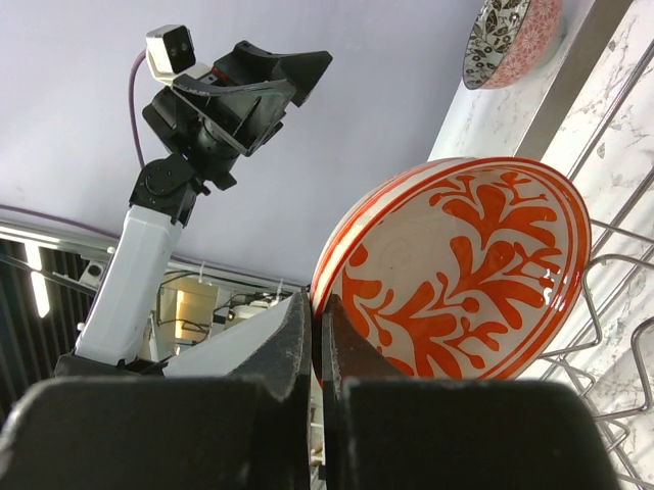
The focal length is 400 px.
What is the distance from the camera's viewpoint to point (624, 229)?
0.826 feet

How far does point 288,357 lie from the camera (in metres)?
0.086

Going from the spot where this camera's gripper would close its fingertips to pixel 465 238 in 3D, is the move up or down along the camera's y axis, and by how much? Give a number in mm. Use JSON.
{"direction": "up", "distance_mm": 24}

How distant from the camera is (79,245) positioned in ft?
2.737

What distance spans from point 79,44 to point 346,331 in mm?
735

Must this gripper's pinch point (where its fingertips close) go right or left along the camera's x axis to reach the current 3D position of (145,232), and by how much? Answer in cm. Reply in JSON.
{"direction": "left", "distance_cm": 20.7}

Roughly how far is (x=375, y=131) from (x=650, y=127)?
485mm

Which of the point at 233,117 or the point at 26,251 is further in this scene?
the point at 26,251

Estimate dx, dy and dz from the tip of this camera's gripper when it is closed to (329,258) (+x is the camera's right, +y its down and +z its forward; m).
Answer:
(0.003, -0.017, -0.019)

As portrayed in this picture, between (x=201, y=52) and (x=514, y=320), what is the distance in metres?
0.630

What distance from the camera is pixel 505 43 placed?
420mm

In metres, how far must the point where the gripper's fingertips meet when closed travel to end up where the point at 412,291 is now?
0.050

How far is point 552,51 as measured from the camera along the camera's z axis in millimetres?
359

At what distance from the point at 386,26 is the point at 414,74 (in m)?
0.086

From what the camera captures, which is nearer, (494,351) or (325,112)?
(494,351)

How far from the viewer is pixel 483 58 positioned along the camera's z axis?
0.427 meters

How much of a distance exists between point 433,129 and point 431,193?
1.935 feet

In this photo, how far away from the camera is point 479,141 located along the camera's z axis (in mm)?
485

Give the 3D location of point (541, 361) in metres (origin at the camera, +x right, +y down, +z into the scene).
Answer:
(0.163, 0.088, 0.300)

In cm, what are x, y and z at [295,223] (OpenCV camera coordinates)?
(-6.0, -4.6, 81.4)

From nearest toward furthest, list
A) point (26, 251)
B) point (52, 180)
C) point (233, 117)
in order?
point (233, 117), point (52, 180), point (26, 251)

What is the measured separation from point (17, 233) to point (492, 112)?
0.907 meters

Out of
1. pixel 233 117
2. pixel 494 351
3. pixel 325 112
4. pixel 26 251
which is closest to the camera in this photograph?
pixel 494 351

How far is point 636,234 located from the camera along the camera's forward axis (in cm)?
24.1

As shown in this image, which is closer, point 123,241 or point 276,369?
point 276,369

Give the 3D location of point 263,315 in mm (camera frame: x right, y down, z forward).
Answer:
(-74, 84, 478)

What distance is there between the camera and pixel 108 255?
2.777 feet
